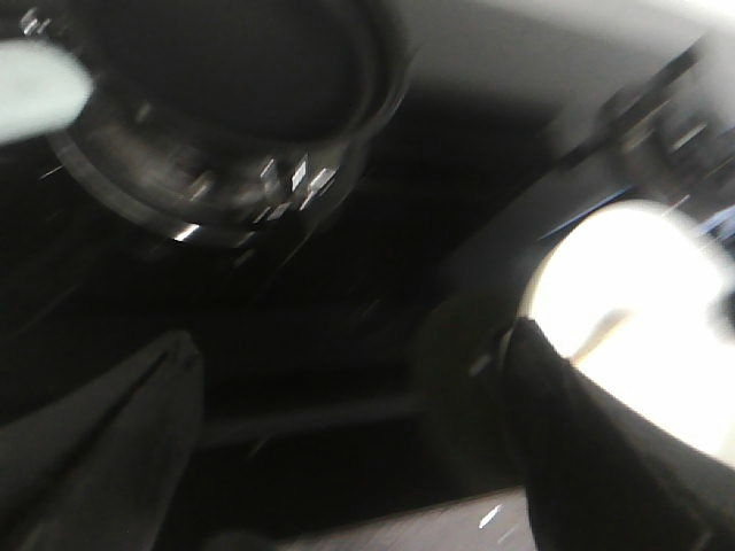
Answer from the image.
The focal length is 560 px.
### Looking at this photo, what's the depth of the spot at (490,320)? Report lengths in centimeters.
Approx. 36.2 centimeters

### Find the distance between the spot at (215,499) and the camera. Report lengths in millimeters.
Approx. 253 millimeters

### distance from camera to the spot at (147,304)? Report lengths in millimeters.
Approx. 275 millimeters

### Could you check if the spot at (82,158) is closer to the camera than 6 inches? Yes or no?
No

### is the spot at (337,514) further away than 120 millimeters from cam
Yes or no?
Yes

